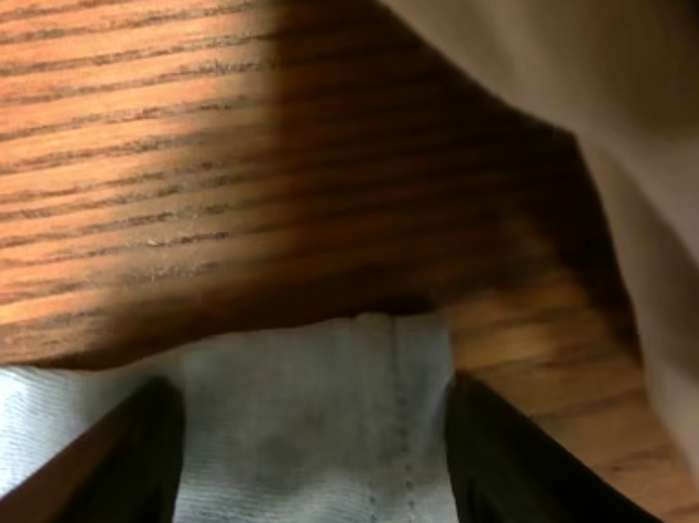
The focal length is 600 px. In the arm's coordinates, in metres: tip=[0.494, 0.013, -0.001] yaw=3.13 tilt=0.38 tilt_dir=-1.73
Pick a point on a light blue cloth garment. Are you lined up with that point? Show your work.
Light blue cloth garment: at (315, 397)
Spot straight below the gripper: (311, 407)
Error right in the picture: about 0.001 m
Error up in the picture: about 0.002 m
Picture right, in the arm's axes = (cos(yaw), sin(yaw)) = (cos(3.13), sin(3.13)) = (-1.000, 0.012)
Picture up, in the arm's axes = (-sin(yaw), cos(yaw)) = (-0.012, -1.000)
Move = error right * picture right + error up * picture up = 0.001 * (-1.000, 0.012) + 0.002 * (-0.012, -1.000) = (-0.001, -0.002) m
New position = tip + move = (0.494, 0.013) + (-0.001, -0.002) = (0.493, 0.011) m
Distance to move = sqrt((-0.001)^2 + (-0.002)^2) = 0.002 m
Lined up (within 0.02 m)? 0.002 < 0.02, so yes
